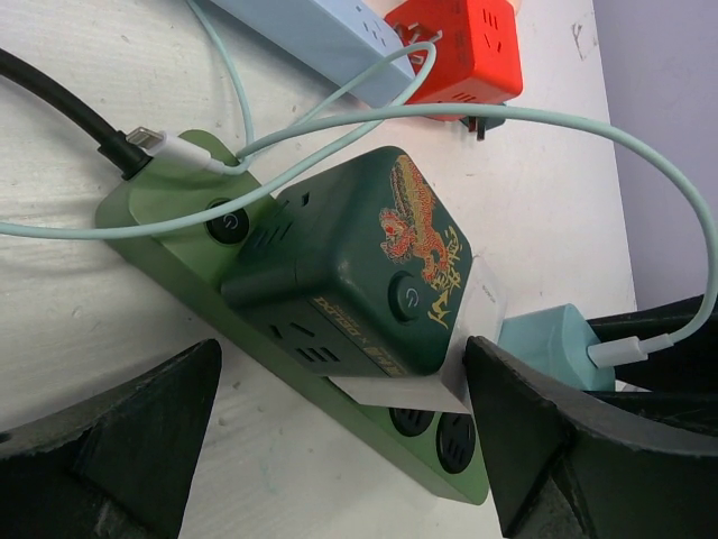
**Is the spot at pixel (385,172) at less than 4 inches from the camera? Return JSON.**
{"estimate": false}

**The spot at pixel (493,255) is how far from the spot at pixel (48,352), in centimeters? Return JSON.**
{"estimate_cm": 28.8}

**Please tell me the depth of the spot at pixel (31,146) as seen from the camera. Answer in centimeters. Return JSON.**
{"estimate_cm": 14.0}

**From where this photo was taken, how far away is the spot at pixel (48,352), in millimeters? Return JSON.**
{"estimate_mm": 139}

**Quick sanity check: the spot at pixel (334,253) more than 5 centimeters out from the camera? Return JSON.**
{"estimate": true}

